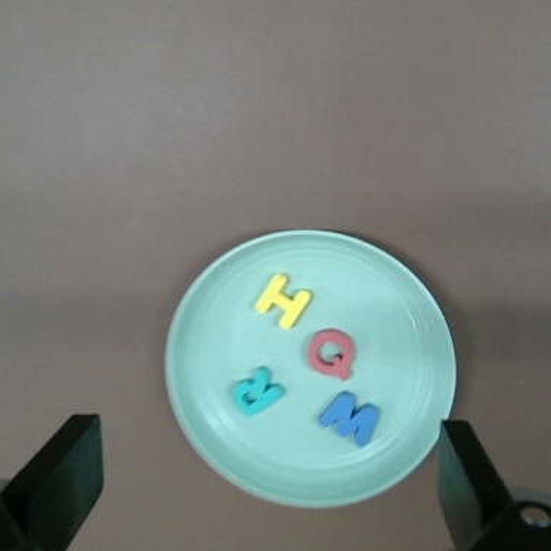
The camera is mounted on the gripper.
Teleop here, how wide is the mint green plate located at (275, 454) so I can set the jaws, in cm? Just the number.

19.7

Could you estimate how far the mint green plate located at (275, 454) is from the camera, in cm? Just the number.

42.5

